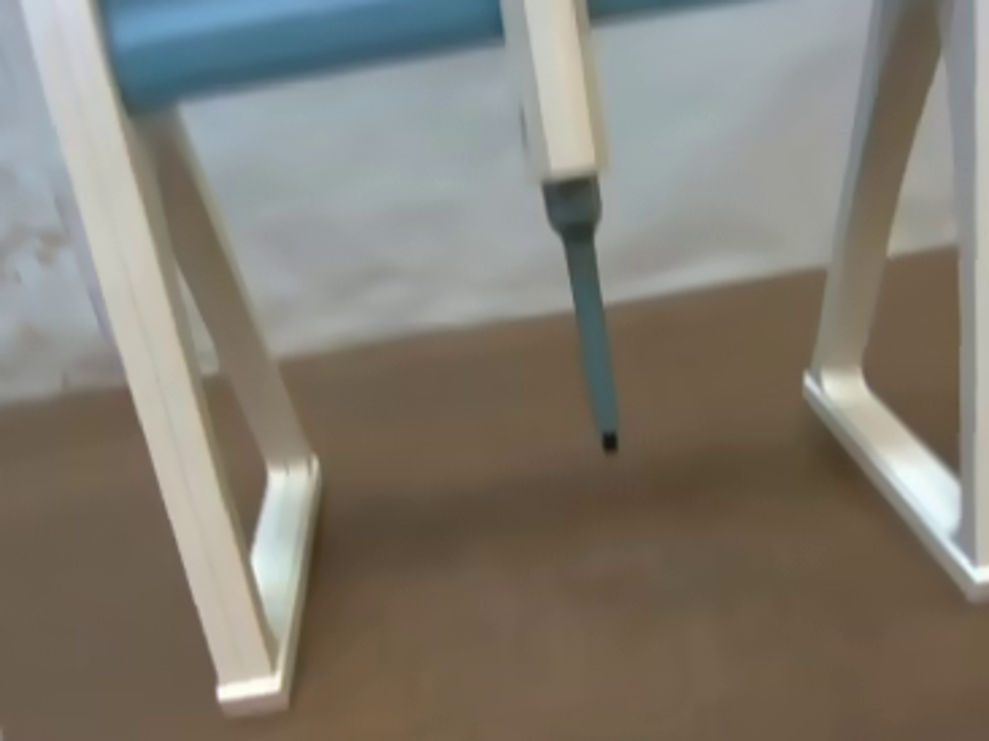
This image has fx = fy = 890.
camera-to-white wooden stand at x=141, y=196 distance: 276 mm.
